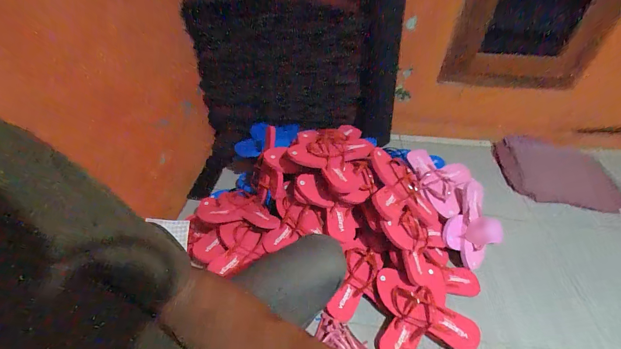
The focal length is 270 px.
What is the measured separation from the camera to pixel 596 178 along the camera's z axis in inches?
41.54

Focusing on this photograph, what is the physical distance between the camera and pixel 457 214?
796mm

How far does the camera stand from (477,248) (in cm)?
76.1

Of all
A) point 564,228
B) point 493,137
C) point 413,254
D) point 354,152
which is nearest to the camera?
point 413,254

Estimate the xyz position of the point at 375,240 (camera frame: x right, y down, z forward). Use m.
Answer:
(0.169, 0.172, 0.710)

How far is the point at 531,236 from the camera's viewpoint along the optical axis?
1075 mm

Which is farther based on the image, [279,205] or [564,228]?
[564,228]

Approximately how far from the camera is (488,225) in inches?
30.28

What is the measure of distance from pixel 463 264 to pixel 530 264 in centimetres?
52.8

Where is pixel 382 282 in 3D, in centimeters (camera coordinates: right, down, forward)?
(18.4, 27.5, 69.1)

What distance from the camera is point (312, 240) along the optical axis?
46.1 cm

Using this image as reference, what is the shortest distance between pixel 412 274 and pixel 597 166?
3.275 feet

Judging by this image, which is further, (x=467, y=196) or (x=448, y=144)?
(x=448, y=144)

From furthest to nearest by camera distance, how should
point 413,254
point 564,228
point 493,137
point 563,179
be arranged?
point 493,137
point 563,179
point 564,228
point 413,254

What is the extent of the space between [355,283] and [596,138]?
1.160 m

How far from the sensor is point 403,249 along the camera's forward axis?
0.664 metres

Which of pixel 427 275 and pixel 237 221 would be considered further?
pixel 237 221

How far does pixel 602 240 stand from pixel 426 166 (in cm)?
70.1

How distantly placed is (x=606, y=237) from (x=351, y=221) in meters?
0.947

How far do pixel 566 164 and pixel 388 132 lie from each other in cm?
73.8

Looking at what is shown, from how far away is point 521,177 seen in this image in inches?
45.33

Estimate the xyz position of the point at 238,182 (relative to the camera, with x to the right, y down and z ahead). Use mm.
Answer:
(-237, 25, 890)

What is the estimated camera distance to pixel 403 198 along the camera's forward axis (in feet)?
2.253
